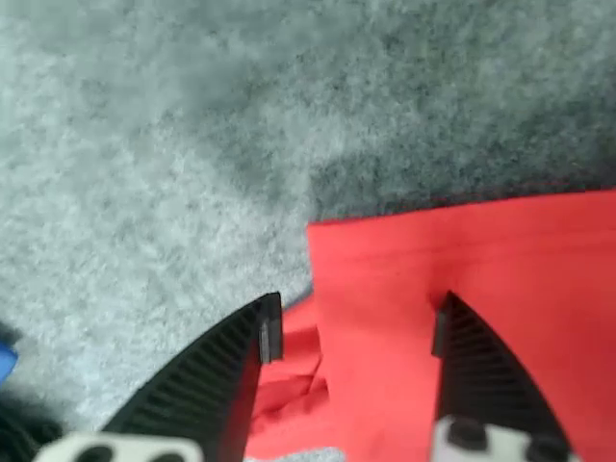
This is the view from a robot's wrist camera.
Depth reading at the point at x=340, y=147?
Roughly 5in from the viewpoint.
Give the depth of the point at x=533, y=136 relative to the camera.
5in.
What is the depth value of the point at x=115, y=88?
Around 5in.
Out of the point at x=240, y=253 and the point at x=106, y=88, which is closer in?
The point at x=106, y=88, it seems.
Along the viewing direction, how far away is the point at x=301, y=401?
I'd say 7in.
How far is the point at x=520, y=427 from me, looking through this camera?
Its depth is about 3in.
